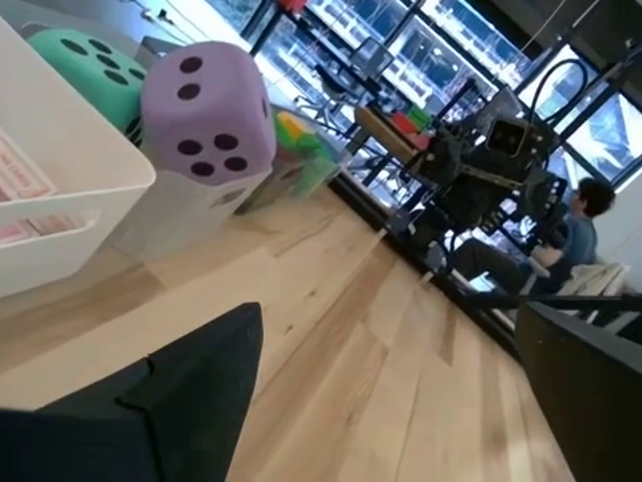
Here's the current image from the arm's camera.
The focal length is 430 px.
Judging from the image, how far is pixel 415,68 from pixel 166,146?
(A) 1624 mm
(B) 2707 mm
(C) 4513 mm
-> (C) 4513 mm
Along the viewing direction, how far away is pixel 225,90?
(A) 301 mm
(B) 191 mm
-> (A) 301 mm
depth of pixel 82,149
(A) 278 mm
(B) 178 mm
-> (A) 278 mm
Is pixel 384,43 or is pixel 166,146 the farther one from the camera?
(A) pixel 384,43
(B) pixel 166,146
-> (A) pixel 384,43
